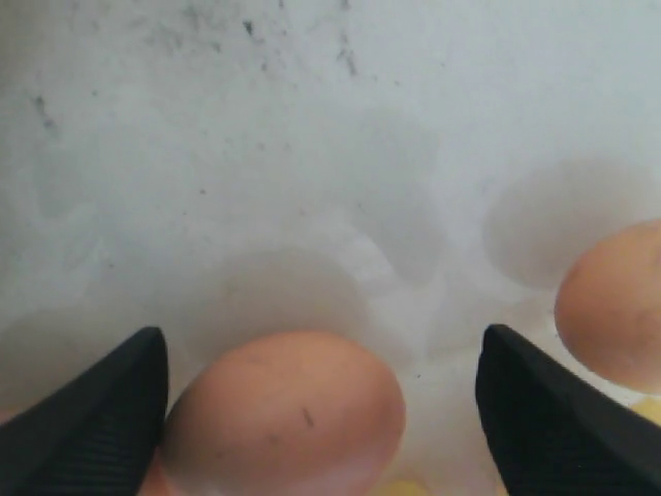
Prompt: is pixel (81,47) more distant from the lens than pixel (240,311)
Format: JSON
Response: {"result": false}

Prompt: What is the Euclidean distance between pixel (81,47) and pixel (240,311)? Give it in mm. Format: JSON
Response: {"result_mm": 70}

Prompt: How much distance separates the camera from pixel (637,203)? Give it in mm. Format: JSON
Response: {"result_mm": 140}

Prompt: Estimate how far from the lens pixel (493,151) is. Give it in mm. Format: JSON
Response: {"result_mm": 126}

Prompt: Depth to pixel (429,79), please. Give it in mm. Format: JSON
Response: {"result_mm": 115}

